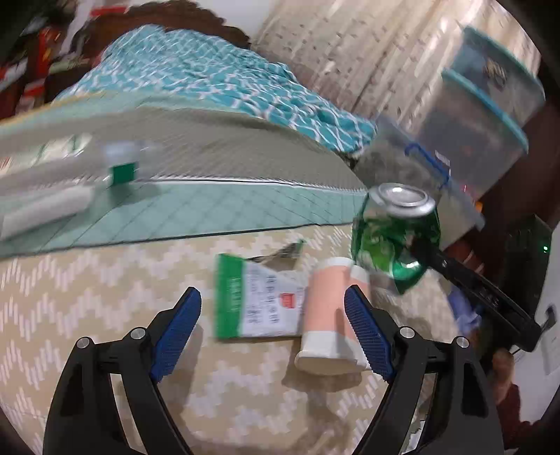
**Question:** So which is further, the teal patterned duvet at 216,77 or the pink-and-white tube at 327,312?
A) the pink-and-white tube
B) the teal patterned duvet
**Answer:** B

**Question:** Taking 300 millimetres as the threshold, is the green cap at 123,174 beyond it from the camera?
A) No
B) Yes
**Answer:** A

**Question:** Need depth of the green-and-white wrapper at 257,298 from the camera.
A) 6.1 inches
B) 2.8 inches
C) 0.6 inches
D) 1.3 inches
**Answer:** A

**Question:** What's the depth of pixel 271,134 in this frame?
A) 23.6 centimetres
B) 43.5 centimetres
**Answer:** B

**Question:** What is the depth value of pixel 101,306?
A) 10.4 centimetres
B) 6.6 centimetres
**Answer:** A

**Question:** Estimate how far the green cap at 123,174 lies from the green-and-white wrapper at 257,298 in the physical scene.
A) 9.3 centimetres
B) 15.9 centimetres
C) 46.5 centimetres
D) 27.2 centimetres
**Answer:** B

